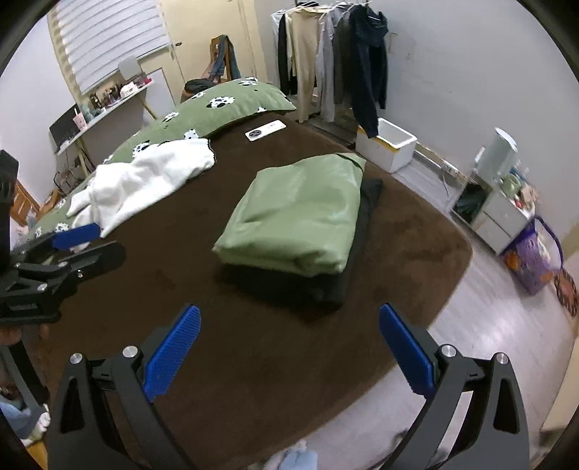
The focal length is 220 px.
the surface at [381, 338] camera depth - 39.3 cm
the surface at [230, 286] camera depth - 50.1 cm
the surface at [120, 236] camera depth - 63.8 cm
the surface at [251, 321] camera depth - 45.1 cm
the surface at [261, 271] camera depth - 50.8 cm
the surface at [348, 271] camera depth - 43.3 cm
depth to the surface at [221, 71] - 147.0 cm
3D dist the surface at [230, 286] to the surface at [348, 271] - 27.1 cm
